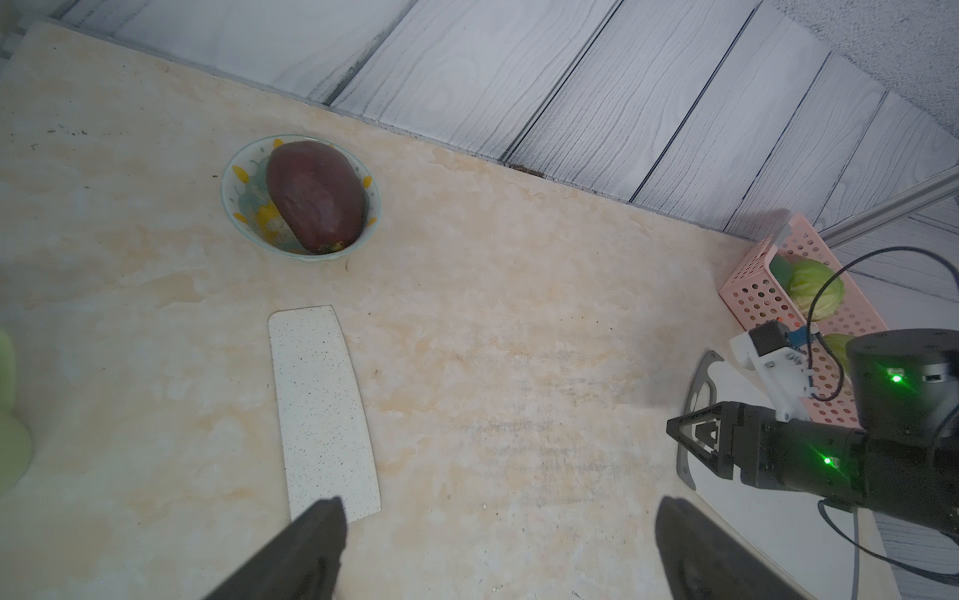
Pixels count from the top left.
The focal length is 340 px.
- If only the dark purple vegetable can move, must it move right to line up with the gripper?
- Yep
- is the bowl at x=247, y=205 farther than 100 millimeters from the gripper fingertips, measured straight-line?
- Yep
